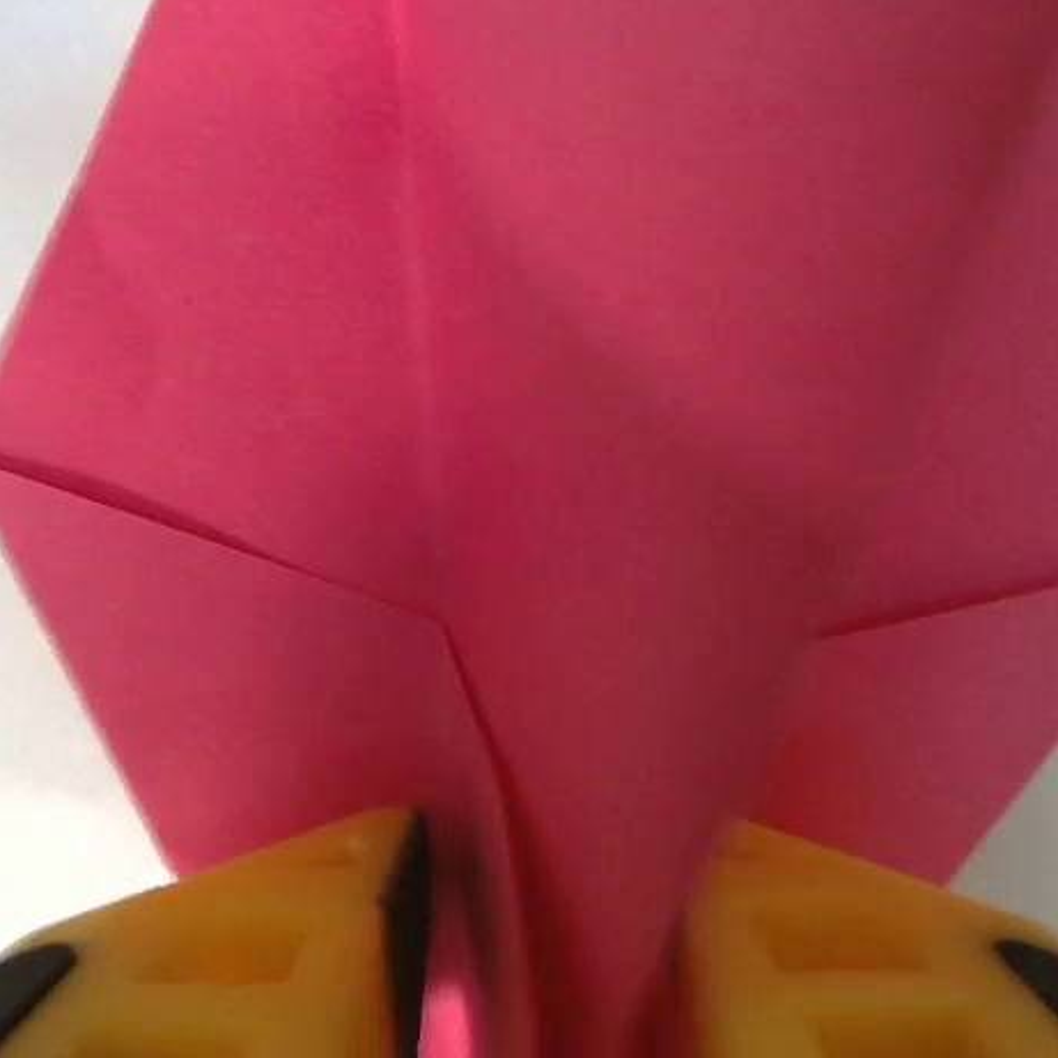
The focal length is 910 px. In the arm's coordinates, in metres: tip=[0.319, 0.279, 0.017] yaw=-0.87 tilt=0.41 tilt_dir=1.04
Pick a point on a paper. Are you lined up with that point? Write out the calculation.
Paper: pixel (579, 416)
Spot straight below the gripper: (528, 851)
Error right in the image ~ 0.007 m
Error up in the image ~ 0.044 m
Image right, in the arm's axes = (cos(yaw), sin(yaw)) = (cos(-0.87), sin(-0.87)) = (0.645, -0.764)
Image up, in the arm's axes = (-sin(yaw), cos(yaw)) = (0.764, 0.645)
Move = error right * image right + error up * image up = 0.007 * (0.645, -0.764) + 0.044 * (0.764, 0.645) = (0.038, 0.023) m
Target = tip + move = (0.319, 0.279) + (0.038, 0.023) = (0.357, 0.302) m
Distance to move = sqrt(0.038**2 + 0.023**2) = 0.044 m
Lined up (within 0.02 m)? 0.044 >= 0.02, so no
